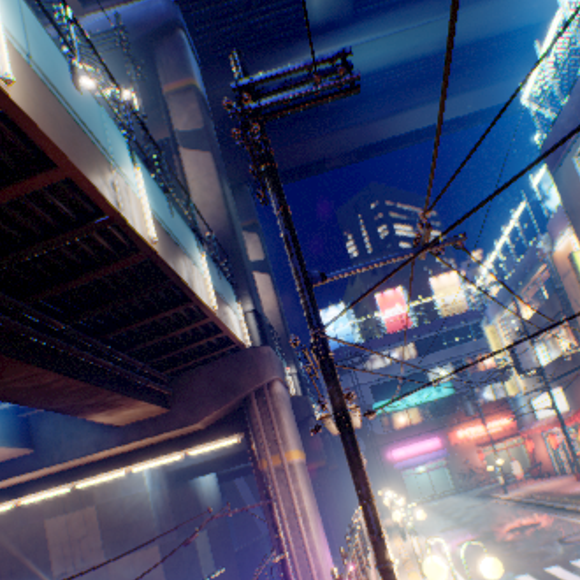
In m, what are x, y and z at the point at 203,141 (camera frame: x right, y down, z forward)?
(-3.68, -6.17, 25.42)

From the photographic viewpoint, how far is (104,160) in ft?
36.4

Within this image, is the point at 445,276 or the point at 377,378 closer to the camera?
the point at 377,378

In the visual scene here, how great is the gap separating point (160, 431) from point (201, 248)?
7456 mm

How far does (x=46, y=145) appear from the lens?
884cm

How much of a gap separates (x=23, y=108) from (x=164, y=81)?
64.3 ft

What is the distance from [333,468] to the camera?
46.3 metres

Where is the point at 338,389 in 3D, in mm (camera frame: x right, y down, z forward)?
(636, 1325, 7176)

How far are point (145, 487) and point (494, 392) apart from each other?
34.6 metres

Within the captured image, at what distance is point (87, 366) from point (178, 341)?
14.2 ft

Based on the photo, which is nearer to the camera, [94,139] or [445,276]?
[94,139]

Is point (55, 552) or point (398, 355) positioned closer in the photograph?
point (55, 552)

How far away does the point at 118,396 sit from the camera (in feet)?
57.2

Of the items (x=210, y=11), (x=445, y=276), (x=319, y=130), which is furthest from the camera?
(x=445, y=276)

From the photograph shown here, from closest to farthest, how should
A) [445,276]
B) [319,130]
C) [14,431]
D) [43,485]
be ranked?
[14,431]
[43,485]
[319,130]
[445,276]

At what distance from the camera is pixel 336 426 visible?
6994 millimetres

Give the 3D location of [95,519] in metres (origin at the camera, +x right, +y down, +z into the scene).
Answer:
(-10.70, 12.80, 30.23)

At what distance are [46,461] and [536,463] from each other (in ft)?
104

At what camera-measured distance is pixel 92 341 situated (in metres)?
15.5

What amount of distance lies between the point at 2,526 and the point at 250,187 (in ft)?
88.2

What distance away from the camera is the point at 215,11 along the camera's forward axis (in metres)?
28.8

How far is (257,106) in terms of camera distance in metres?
8.57

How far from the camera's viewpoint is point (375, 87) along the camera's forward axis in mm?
36353
